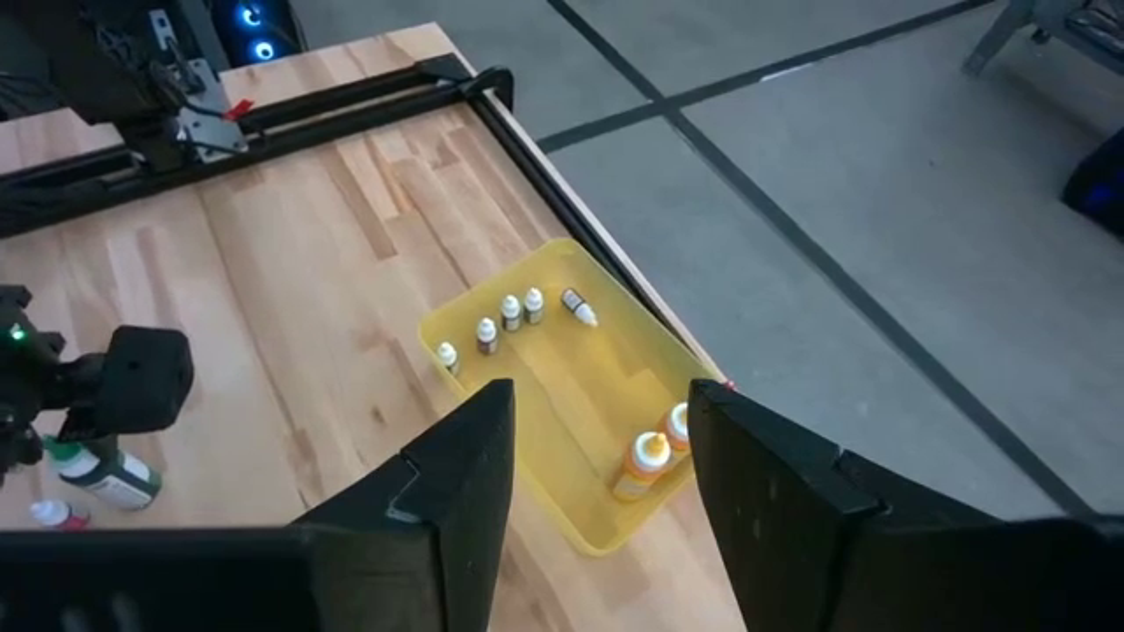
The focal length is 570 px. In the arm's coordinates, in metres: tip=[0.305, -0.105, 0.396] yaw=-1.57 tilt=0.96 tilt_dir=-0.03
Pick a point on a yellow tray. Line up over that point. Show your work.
Yellow tray: pixel (580, 413)
Where the gripper would land: (544, 630)
Error right in the image ≈ 0.031 m
Error up in the image ≈ 0.184 m
Image right, in the arm's axes = (cos(yaw), sin(yaw)) = (cos(-1.57), sin(-1.57)) = (0.001, -1.000)
Image up, in the arm's axes = (-sin(yaw), cos(yaw)) = (1.000, 0.001)
Move = error right · image right + error up · image up = 0.031 · (0.001, -1.000) + 0.184 · (1.000, 0.001) = (0.184, -0.031) m
Target = tip + move = (0.305, -0.105) + (0.184, -0.031) = (0.489, -0.136) m
Distance to move = √(0.184² + (-0.031)²) = 0.187 m
Lined up before moving (within 0.02 m)? 0.187 ≥ 0.02, so no
